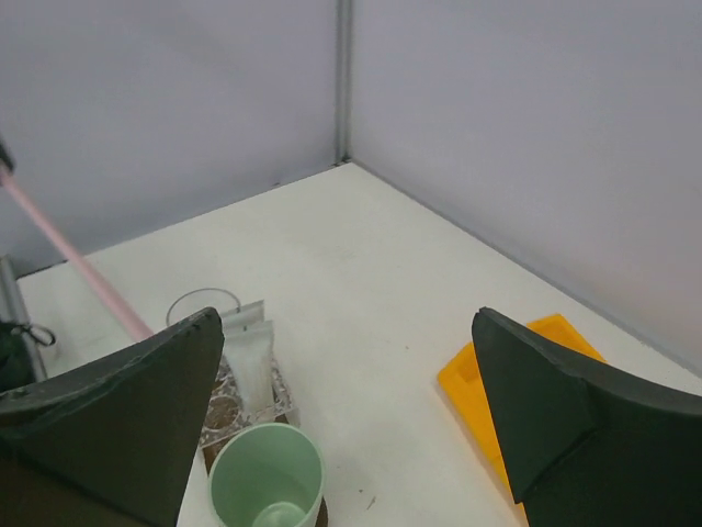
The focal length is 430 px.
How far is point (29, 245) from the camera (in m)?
0.749
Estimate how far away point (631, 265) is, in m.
0.629
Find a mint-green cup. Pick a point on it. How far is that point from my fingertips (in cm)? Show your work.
Where the fingertips would meet: at (348, 317), depth ≈ 14.9 cm
Mint-green cup: at (267, 477), depth ≈ 38.7 cm
Forward = object depth - fingertip depth = 38.7 - 14.9 = 23.8 cm
Right of the fingertips ≈ -7.7 cm
Down from the fingertips ≈ 17.4 cm
Distance = sqrt(forward^2 + right^2 + down^2) = sqrt(23.8^2 + (-7.7)^2 + 17.4^2) = 30.5 cm
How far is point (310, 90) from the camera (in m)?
0.942
